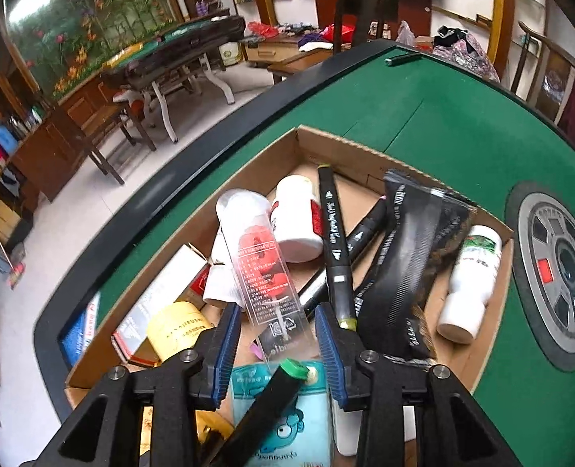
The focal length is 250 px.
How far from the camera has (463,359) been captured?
10.8cm

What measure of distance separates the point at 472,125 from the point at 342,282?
30.9cm

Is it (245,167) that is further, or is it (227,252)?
(245,167)

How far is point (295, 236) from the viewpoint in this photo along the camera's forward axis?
14.5 cm

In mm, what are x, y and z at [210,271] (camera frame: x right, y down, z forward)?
(-46, 23, 142)

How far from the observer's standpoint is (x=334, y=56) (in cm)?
37.5

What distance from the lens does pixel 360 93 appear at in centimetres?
29.5

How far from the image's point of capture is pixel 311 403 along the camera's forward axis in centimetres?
10.4

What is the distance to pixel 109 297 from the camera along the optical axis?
180 millimetres

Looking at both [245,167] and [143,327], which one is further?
[245,167]

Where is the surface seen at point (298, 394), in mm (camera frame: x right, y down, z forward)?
(6, 82, 106)

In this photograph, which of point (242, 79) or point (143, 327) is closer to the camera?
point (143, 327)

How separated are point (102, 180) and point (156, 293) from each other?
203.0 centimetres

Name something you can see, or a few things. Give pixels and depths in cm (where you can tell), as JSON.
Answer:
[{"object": "table", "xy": [440, 120], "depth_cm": 25.3}, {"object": "open cardboard box", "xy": [360, 148], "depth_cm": 17.6}, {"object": "black pouch", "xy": [408, 256], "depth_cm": 11.8}, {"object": "round grey dial", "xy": [561, 269]}]

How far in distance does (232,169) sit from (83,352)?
0.212m

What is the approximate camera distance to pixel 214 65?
220.1 cm

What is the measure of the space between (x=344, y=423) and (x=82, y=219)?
197.6 cm

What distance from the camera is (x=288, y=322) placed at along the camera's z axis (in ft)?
0.398
